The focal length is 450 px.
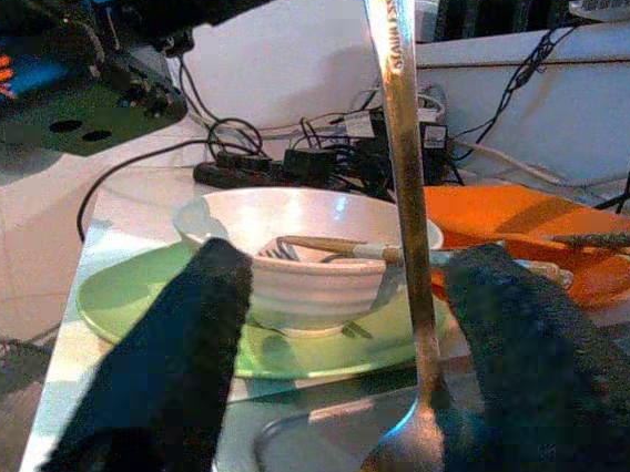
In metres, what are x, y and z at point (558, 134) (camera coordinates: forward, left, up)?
(0.517, -0.287, 0.120)

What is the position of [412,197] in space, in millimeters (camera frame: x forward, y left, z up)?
(103, -22, 9)

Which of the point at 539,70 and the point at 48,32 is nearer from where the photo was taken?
the point at 48,32

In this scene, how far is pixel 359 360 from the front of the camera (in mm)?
226

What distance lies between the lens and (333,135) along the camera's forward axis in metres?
0.815

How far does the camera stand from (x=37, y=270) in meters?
0.746

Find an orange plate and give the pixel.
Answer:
(526, 226)

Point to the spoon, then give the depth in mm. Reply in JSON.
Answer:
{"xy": [404, 208], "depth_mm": 104}

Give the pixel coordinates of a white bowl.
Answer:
(303, 249)

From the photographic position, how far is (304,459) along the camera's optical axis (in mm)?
178

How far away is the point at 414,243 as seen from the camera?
0.108 m

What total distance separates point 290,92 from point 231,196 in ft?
1.688

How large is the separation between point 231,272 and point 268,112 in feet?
2.386

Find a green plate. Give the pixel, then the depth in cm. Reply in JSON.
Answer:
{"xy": [121, 294], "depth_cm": 28.6}

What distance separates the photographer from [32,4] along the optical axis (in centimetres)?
7.1

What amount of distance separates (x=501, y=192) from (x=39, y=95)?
42.6 centimetres

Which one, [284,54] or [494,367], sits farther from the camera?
[284,54]

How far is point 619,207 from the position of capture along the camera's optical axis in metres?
0.434

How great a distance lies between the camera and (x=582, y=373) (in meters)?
0.063

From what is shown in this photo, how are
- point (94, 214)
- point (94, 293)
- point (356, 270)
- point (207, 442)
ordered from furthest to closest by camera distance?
1. point (94, 214)
2. point (94, 293)
3. point (356, 270)
4. point (207, 442)

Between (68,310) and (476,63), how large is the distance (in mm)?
601
